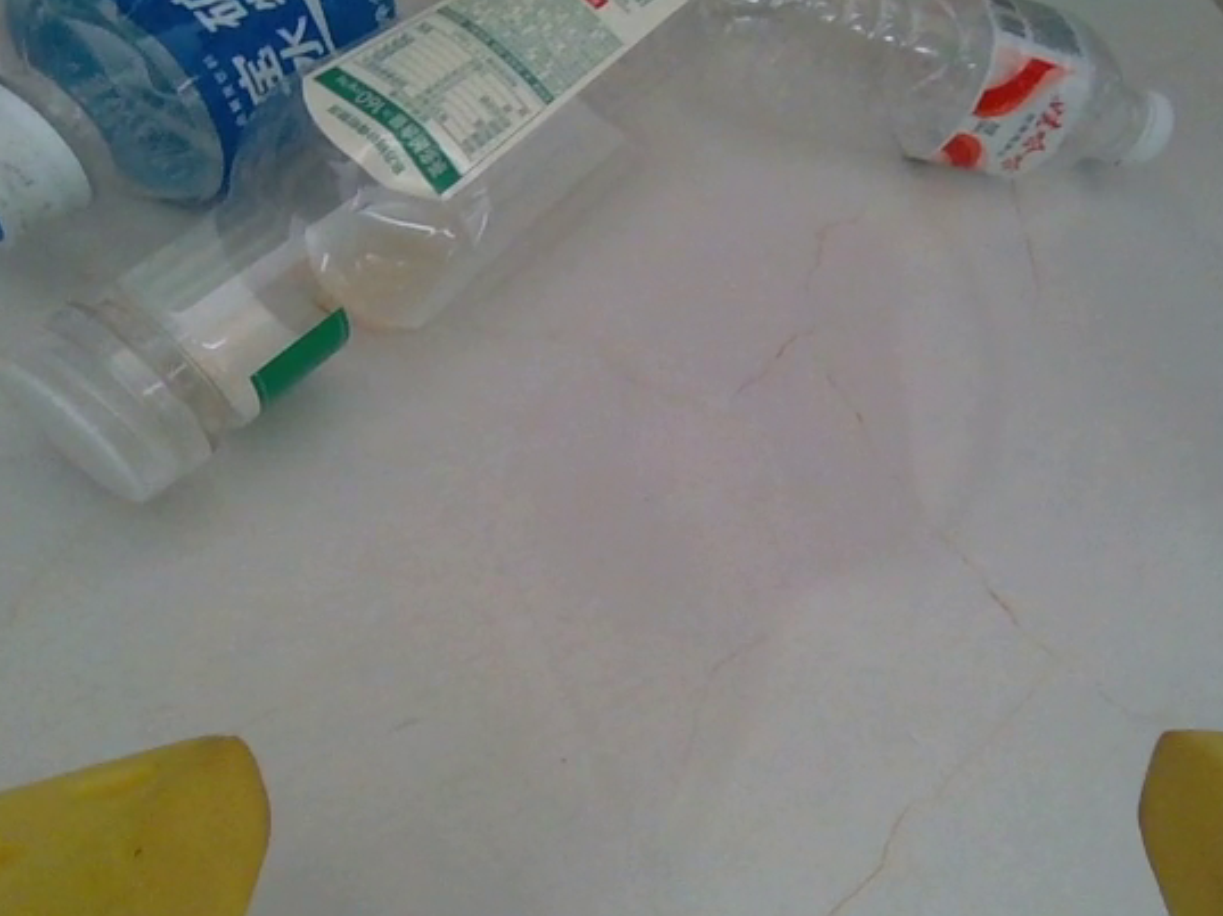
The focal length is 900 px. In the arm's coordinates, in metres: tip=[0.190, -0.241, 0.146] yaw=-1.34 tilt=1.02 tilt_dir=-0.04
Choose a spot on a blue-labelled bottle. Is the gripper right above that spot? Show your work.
Blue-labelled bottle: at (162, 17)
Spot straight below the gripper: (470, 872)
Offset right in the image ≈ -0.099 m
Offset up in the image ≈ 0.165 m
Image right, in the arm's axes = (cos(yaw), sin(yaw)) = (cos(-1.34), sin(-1.34)) = (0.229, -0.973)
Image up, in the arm's axes = (-sin(yaw), cos(yaw)) = (0.973, 0.229)
Move = offset right × image right + offset up × image up = -0.099 × (0.229, -0.973) + 0.165 × (0.973, 0.229) = (0.138, 0.134) m
New position = tip + move = (0.190, -0.241) + (0.138, 0.134) = (0.328, -0.107) m
Distance to move = √(0.138² + 0.134²) = 0.192 m
Lined up (within 0.02 m)? 0.192 ≥ 0.02, so no
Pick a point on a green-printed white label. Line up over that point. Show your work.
Green-printed white label: at (493, 51)
Spot straight below the gripper: (470, 872)
Offset right in the image ≈ -0.027 m (measured in the arm's xy plane; from this camera angle, the point appears right of the landing spot)
Offset up in the image ≈ 0.181 m
Image right, in the arm's axes = (cos(yaw), sin(yaw)) = (cos(-1.34), sin(-1.34)) = (0.229, -0.973)
Image up, in the arm's axes = (-sin(yaw), cos(yaw)) = (0.973, 0.229)
Move = offset right × image right + offset up × image up = -0.027 × (0.229, -0.973) + 0.181 × (0.973, 0.229) = (0.170, 0.068) m
New position = tip + move = (0.190, -0.241) + (0.170, 0.068) = (0.360, -0.173) m
Distance to move = √(0.170² + 0.068²) = 0.183 m
Lined up before moving (within 0.02 m)? 0.183 ≥ 0.02, so no
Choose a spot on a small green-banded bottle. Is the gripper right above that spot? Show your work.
Small green-banded bottle: at (174, 370)
Spot straight below the gripper: (470, 872)
Offset right in the image ≈ -0.078 m
Offset up in the image ≈ 0.088 m
Image right, in the arm's axes = (cos(yaw), sin(yaw)) = (cos(-1.34), sin(-1.34)) = (0.229, -0.973)
Image up, in the arm's axes = (-sin(yaw), cos(yaw)) = (0.973, 0.229)
Move = offset right × image right + offset up × image up = -0.078 × (0.229, -0.973) + 0.088 × (0.973, 0.229) = (0.068, 0.096) m
New position = tip + move = (0.190, -0.241) + (0.068, 0.096) = (0.258, -0.145) m
Distance to move = √(0.068² + 0.096²) = 0.118 m
Lined up (within 0.02 m)? 0.118 ≥ 0.02, so no
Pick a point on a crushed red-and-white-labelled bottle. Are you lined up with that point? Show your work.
Crushed red-and-white-labelled bottle: at (982, 74)
Spot straight below the gripper: (470, 872)
Offset right in the image ≈ 0.145 m
Offset up in the image ≈ 0.264 m
Image right, in the arm's axes = (cos(yaw), sin(yaw)) = (cos(-1.34), sin(-1.34)) = (0.229, -0.973)
Image up, in the arm's axes = (-sin(yaw), cos(yaw)) = (0.973, 0.229)
Move = offset right × image right + offset up × image up = 0.145 × (0.229, -0.973) + 0.264 × (0.973, 0.229) = (0.290, -0.081) m
New position = tip + move = (0.190, -0.241) + (0.290, -0.081) = (0.480, -0.322) m
Distance to move = √(0.290² + (-0.081)²) = 0.301 m
Lined up (within 0.02 m)? 0.301 ≥ 0.02, so no
